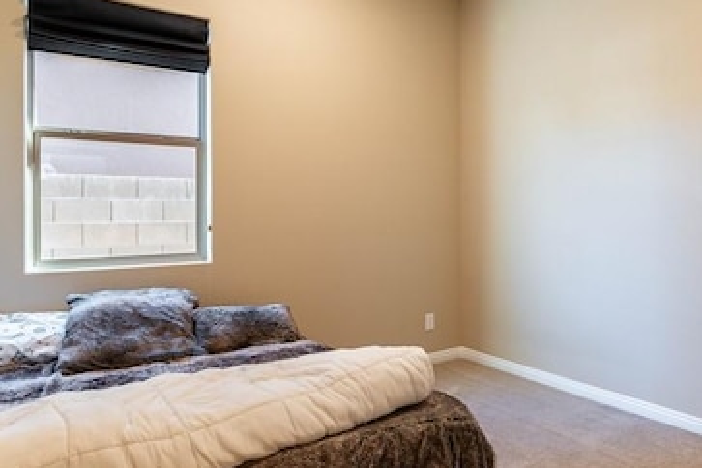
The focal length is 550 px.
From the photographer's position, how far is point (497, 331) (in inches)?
160

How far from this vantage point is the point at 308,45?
3714 millimetres

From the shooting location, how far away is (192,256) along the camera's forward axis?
3522mm

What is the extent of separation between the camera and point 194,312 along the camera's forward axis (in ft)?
10.2

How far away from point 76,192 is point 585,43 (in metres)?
3.08

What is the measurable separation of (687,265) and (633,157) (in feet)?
2.30

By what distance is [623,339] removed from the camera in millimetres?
3081

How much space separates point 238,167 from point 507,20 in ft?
7.15

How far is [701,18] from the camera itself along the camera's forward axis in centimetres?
258

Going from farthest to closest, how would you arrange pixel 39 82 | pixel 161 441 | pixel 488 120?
pixel 488 120
pixel 39 82
pixel 161 441

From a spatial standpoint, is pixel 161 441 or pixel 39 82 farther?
pixel 39 82

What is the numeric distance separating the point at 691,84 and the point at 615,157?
0.60m

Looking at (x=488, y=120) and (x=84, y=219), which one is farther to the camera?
(x=488, y=120)

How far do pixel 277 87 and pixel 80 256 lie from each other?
4.84 feet

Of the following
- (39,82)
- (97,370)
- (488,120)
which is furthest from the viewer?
(488,120)

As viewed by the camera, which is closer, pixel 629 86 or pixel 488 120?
pixel 629 86

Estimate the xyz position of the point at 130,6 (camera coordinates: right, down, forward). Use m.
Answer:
(-1.17, -1.25, 3.21)

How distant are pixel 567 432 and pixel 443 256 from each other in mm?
1781

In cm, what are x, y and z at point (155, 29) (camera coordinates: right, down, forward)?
(-106, -115, 327)

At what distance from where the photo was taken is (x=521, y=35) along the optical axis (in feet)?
12.3

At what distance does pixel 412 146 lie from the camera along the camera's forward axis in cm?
414

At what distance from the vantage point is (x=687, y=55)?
2.65 metres

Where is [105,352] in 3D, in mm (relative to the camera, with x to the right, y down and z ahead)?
(-1038, 513, 2664)
